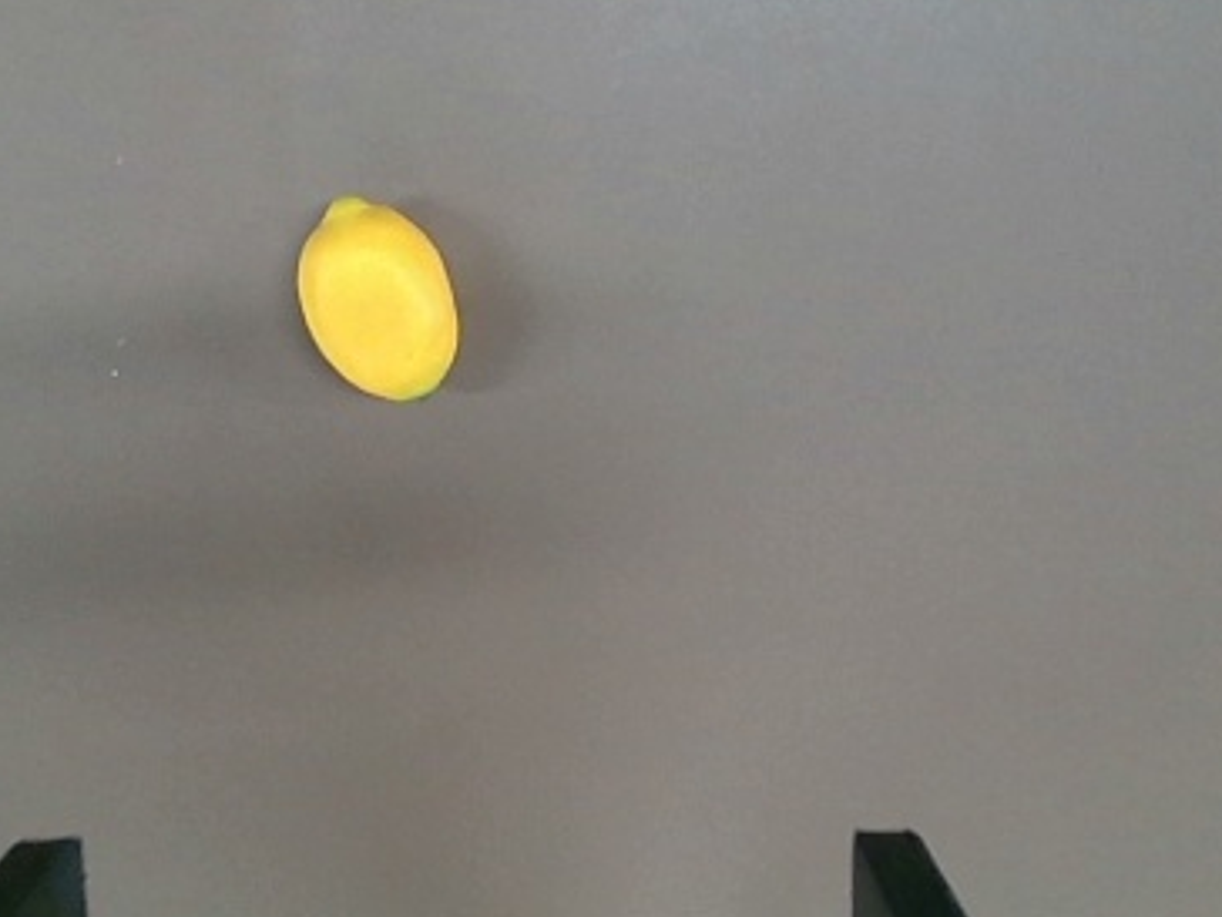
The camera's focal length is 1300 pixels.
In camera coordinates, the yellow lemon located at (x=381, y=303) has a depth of 544mm.
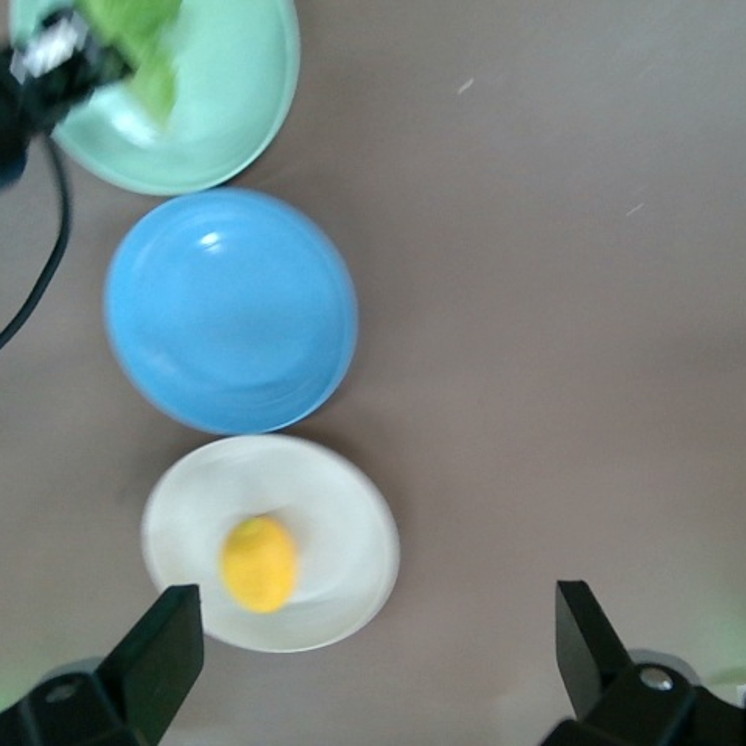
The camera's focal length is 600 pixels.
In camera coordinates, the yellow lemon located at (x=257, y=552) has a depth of 506mm.
